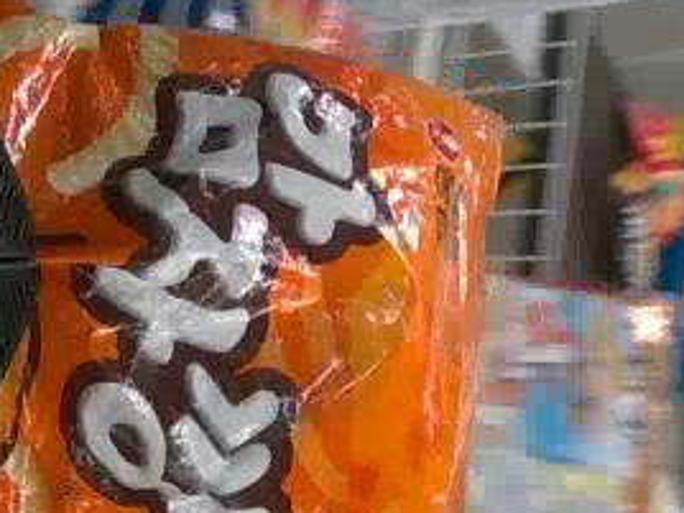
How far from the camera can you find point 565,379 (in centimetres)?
43.5

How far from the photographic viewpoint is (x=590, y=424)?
429 mm

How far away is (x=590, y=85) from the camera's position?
4.801 feet

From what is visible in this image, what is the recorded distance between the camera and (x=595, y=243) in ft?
4.69

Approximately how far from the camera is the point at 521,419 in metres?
0.42

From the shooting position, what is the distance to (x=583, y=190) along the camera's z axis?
1.41m

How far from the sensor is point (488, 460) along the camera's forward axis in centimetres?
41.2

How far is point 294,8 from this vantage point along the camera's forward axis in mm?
541
